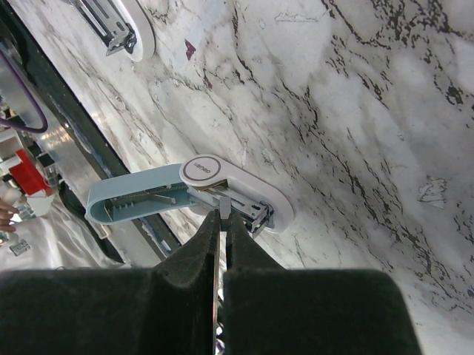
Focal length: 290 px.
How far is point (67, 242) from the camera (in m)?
1.02
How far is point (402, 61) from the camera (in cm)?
7.7
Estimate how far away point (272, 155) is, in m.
0.14
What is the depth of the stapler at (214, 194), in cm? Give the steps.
Actual span ≈ 10.6 cm
Endpoints: (96, 184), (288, 201)
Span in pixels = √((288 - 96)² + (201 - 184)²) = 193 px
Distance = focal length × actual span / span in pixels = 290 × 10.6 / 193 = 15.9 cm
